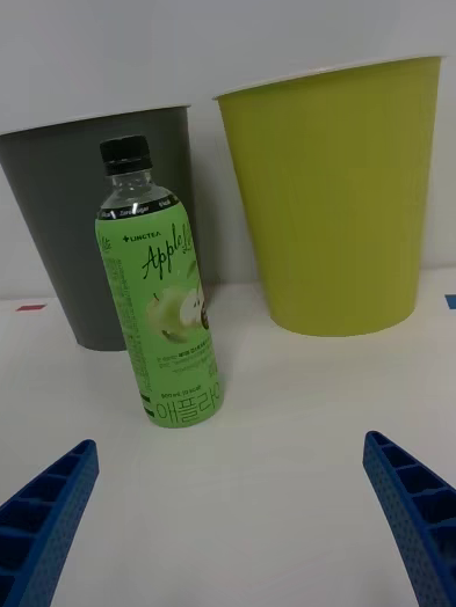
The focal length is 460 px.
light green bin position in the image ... x=332, y=195
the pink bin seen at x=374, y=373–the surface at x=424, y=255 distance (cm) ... Not in this picture
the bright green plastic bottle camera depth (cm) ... 30.2
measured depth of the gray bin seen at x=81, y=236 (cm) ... 43.2
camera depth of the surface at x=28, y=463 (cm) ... 33.6
